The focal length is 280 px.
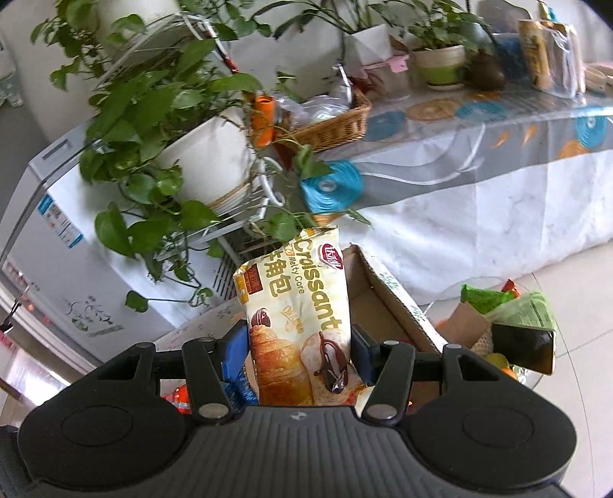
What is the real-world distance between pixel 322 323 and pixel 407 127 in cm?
44.1

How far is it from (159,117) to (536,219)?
688 mm

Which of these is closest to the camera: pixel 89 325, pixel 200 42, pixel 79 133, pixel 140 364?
pixel 140 364

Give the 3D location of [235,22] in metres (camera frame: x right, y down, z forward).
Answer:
(-0.124, -0.477, 0.406)

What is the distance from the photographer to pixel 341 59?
56.2 centimetres

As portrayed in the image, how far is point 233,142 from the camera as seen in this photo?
409 mm

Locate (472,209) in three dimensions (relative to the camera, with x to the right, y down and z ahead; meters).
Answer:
(0.321, -0.096, 0.448)

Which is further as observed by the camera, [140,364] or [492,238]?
[492,238]

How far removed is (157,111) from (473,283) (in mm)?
657

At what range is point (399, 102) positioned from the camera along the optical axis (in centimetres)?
53.5

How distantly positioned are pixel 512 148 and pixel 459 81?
0.228 metres

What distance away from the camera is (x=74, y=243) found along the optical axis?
39.4cm

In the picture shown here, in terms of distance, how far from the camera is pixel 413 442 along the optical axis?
0.146ft

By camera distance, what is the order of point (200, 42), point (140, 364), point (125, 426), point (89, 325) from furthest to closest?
1. point (89, 325)
2. point (200, 42)
3. point (140, 364)
4. point (125, 426)

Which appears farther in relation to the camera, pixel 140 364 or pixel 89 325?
pixel 89 325

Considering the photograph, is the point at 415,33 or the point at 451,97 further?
the point at 451,97

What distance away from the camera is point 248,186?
1.452 feet

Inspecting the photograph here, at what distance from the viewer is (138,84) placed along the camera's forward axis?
273 millimetres

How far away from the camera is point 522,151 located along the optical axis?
349mm

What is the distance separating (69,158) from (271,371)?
52.0 cm

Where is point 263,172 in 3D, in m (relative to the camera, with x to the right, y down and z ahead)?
(-0.054, -0.138, 0.424)

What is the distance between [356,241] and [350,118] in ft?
0.731

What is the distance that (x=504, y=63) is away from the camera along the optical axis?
0.382m
